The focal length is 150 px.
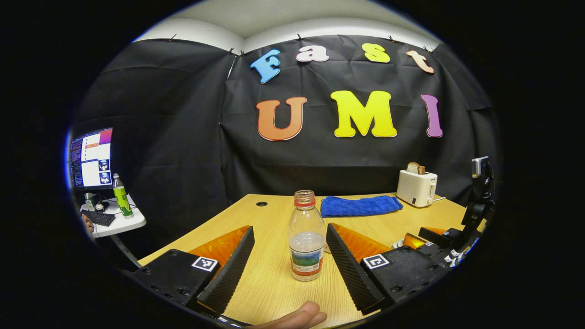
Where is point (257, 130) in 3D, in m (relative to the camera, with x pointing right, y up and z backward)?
(-0.184, 0.232, -0.755)

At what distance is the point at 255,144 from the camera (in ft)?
2.468

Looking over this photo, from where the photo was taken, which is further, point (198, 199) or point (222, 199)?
point (222, 199)

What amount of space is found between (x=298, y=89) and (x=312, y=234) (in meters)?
0.799

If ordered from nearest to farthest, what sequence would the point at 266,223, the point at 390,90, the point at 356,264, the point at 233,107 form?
the point at 356,264
the point at 266,223
the point at 390,90
the point at 233,107

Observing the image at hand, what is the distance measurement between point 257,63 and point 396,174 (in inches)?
47.05

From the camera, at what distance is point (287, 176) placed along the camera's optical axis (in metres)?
0.731

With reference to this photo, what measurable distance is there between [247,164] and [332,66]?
2.701 ft

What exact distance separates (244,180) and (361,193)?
0.647 m

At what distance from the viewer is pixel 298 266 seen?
182 mm

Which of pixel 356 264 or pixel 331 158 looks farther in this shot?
pixel 331 158

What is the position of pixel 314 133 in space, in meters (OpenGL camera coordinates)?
(0.108, 0.186, -0.683)

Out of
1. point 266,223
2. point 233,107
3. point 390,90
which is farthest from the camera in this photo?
point 233,107

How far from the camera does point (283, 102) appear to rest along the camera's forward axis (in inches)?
28.56

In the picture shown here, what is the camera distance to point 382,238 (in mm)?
297

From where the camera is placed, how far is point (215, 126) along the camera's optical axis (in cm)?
75.5

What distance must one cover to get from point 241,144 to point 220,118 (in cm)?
26.0

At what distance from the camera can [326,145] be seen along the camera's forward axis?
2.193 feet

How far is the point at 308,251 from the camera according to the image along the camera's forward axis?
0.171 metres

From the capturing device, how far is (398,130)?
22.67 inches

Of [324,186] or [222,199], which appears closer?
[324,186]

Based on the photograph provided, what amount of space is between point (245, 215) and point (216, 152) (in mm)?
490

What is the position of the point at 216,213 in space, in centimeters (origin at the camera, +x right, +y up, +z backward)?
(-44.7, -31.0, -74.6)
